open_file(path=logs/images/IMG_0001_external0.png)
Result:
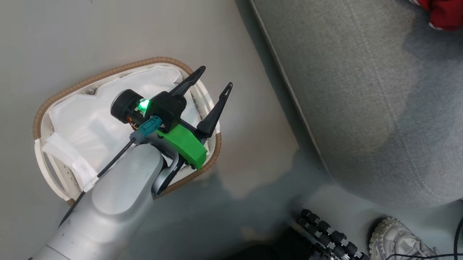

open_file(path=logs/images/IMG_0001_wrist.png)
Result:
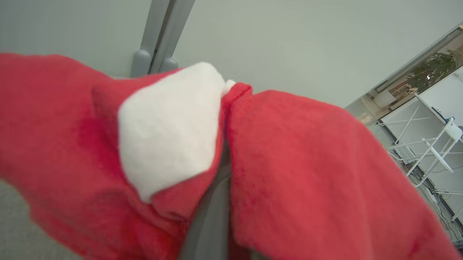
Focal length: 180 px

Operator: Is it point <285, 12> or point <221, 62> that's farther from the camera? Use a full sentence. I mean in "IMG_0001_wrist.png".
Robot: Between point <285, 12> and point <221, 62>, the more distant from the lens is point <221, 62>.
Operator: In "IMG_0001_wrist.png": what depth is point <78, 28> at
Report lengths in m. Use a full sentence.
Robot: From the lens, point <78, 28> is about 0.357 metres away.
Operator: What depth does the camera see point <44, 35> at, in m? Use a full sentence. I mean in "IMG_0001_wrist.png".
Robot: The camera's distance to point <44, 35> comes out to 0.346 metres.
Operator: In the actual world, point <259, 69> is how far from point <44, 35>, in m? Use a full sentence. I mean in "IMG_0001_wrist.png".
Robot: A straight line from point <259, 69> to point <44, 35> would be 0.548 metres long.
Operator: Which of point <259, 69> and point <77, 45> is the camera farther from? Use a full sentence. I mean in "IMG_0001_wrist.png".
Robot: From the camera's viewpoint, the farther of point <259, 69> and point <77, 45> is point <259, 69>.
